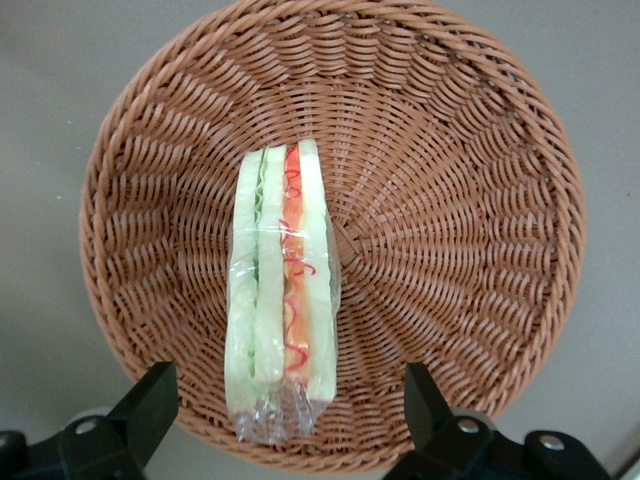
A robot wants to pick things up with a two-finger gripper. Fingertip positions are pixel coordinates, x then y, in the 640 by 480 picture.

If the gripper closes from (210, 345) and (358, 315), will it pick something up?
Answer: Yes

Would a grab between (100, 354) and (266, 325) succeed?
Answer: No

